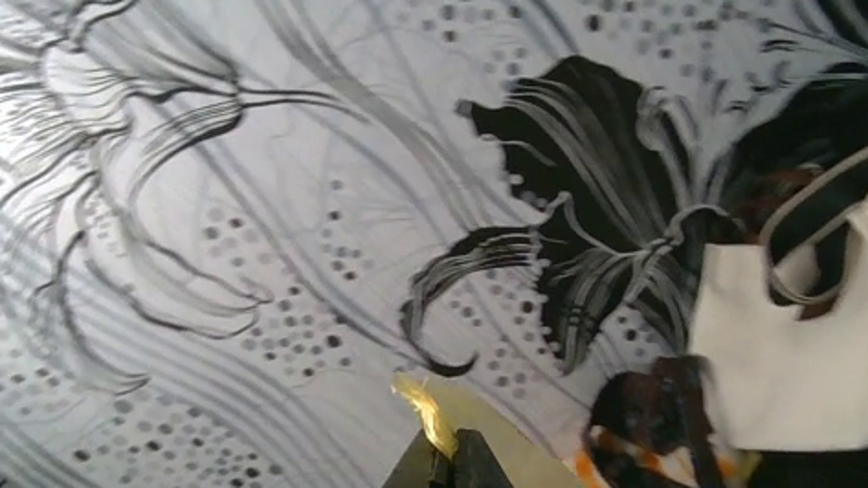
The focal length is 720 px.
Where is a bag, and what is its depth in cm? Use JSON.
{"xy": [857, 364], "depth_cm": 57.3}
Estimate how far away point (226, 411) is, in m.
0.780
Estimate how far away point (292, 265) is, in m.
0.705
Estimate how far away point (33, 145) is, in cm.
60.7
